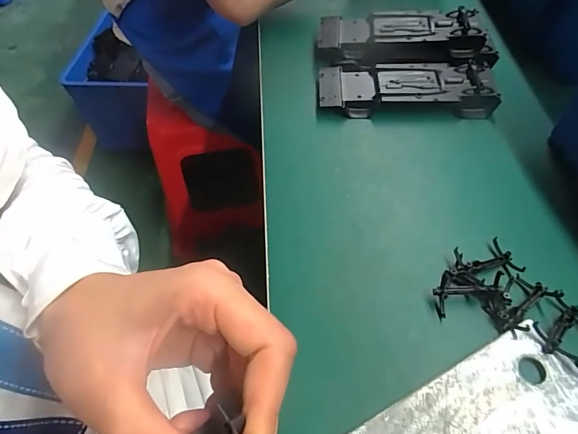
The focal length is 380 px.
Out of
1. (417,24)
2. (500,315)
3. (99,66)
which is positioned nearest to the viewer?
(500,315)

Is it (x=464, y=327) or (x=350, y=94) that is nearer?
(x=464, y=327)

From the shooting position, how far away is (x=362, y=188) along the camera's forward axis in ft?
1.225

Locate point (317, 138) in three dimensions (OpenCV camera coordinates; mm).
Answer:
(32, -86, 418)

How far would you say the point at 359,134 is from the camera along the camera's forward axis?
41.8 centimetres

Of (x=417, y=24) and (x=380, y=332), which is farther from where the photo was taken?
(x=417, y=24)

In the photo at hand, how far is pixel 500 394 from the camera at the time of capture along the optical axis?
0.256 meters

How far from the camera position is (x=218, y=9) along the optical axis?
504 mm

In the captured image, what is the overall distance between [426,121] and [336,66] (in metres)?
0.131

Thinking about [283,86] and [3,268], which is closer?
[3,268]

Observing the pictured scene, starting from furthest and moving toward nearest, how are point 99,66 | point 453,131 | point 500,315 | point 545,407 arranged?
point 99,66, point 453,131, point 500,315, point 545,407

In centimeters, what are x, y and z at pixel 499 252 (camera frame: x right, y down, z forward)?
(17.7, 2.9, 31.9)

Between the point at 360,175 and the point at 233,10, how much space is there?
28.9 centimetres

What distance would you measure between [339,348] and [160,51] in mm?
606

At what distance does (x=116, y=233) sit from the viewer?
11.33 inches

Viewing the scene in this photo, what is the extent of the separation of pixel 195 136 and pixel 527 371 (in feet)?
2.496

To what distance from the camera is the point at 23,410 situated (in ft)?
0.715

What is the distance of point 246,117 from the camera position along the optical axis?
743 millimetres

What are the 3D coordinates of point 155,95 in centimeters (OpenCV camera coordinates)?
(-29.1, -26.5, 82.5)

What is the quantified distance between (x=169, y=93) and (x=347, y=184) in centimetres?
52.0

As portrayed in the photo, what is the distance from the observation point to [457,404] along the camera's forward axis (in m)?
0.254

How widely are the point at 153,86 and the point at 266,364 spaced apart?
80.0 centimetres

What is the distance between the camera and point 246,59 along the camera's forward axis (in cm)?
63.3
